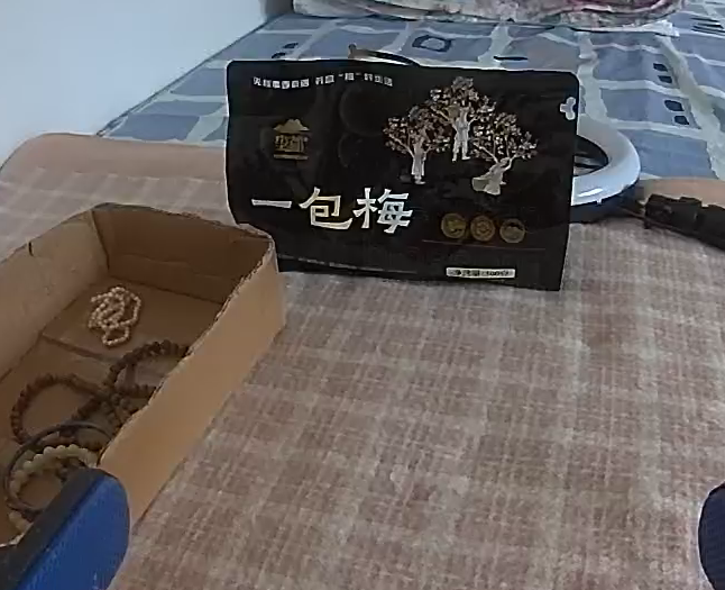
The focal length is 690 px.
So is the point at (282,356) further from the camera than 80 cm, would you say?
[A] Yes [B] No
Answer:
[B]
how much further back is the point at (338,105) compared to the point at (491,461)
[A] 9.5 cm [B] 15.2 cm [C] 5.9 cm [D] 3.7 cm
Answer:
[A]
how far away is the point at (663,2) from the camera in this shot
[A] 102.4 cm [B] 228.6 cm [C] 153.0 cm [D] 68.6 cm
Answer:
[A]
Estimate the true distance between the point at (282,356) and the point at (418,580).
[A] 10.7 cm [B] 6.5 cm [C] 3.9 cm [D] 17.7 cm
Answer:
[D]
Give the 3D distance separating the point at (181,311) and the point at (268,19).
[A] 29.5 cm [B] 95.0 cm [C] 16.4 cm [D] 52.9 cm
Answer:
[B]
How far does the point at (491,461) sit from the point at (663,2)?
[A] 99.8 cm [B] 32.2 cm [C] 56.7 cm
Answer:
[A]
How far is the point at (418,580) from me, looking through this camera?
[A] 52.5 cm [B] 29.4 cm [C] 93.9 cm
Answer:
[B]
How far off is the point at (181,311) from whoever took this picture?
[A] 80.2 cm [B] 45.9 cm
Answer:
[B]
